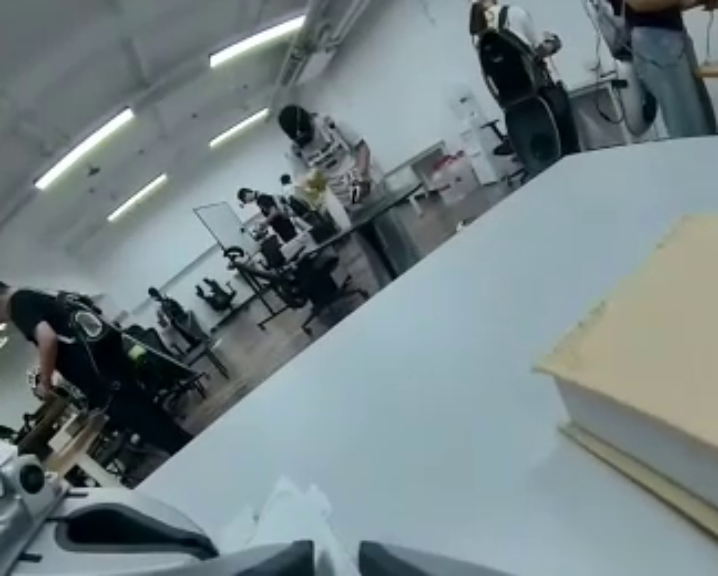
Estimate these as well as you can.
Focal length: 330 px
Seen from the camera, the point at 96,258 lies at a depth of 516 centimeters.
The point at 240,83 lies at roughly 556 centimeters from the camera.
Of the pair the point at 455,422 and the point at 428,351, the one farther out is the point at 428,351.
